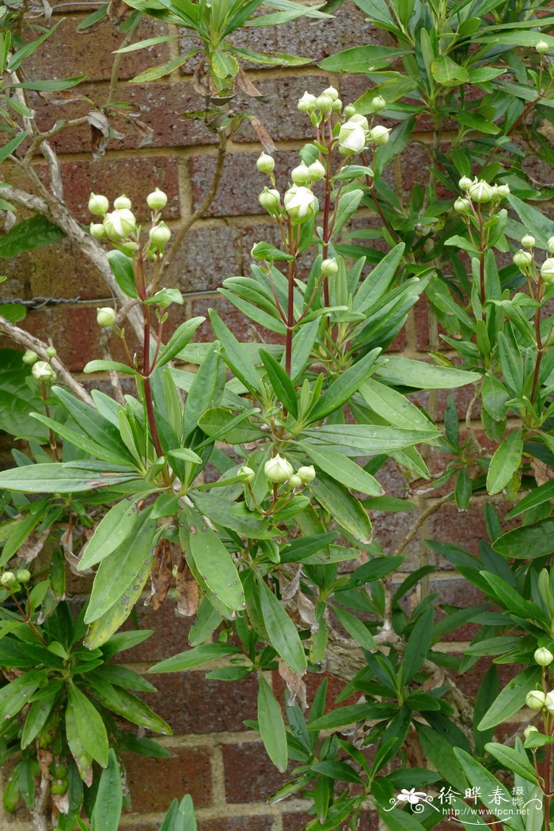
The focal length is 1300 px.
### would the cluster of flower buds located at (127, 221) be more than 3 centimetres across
Yes

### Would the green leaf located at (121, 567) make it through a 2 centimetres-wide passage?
No

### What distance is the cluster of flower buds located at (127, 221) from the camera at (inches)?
Roughly 44 inches.

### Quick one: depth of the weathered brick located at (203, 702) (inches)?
Roughly 71 inches from the viewpoint.

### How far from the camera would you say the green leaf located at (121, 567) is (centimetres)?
I'd say 123 centimetres.

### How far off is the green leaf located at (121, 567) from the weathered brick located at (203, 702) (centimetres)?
64 centimetres

